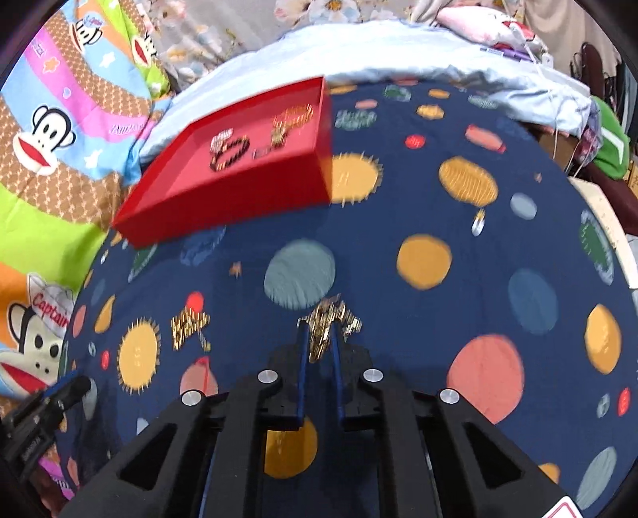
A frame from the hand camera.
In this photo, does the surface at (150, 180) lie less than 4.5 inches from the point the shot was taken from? No.
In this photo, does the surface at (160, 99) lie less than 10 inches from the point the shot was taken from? No.
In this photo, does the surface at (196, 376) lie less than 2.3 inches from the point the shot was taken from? No.
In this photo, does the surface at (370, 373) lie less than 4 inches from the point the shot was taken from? Yes.
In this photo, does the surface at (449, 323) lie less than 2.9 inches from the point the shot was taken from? No.
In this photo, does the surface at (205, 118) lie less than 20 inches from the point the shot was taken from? Yes.
